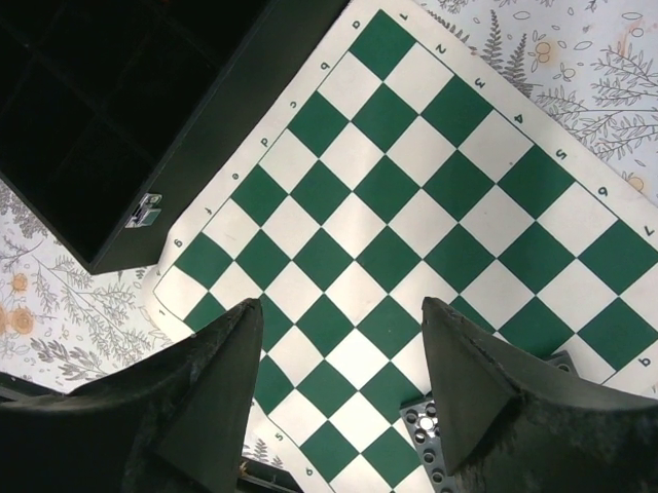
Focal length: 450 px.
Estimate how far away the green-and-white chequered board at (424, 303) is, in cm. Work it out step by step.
Actual span ≈ 33.5 cm
Endpoints: (287, 464), (568, 135)
Span in the image = √((568 − 287)² + (464 − 135)²) = 433 px
Distance = focal length × actual span / span in the image = 450 × 33.5 / 433 = 34.8 cm
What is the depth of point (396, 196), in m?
0.33
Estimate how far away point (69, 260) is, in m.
0.42
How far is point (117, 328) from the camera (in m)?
0.41
